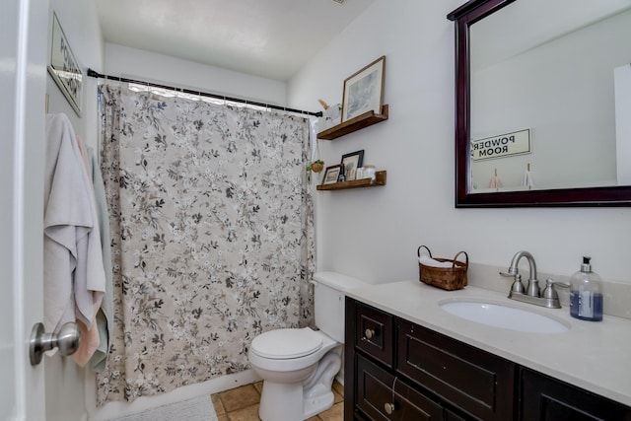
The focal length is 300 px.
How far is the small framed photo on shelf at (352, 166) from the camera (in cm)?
206.6
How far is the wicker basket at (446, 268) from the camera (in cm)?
126.1
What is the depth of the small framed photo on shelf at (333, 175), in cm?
224.8
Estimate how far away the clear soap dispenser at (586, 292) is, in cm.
91.7
